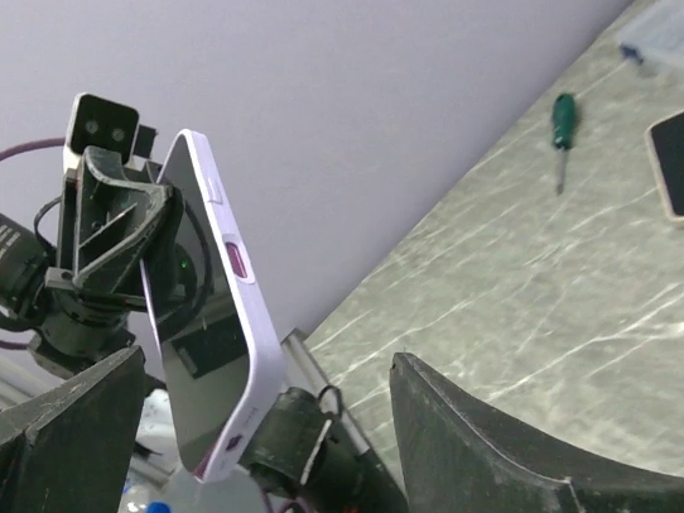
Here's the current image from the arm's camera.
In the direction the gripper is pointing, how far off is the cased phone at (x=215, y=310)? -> Looks like 4.1 cm.
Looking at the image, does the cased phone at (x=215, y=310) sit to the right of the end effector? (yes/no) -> No
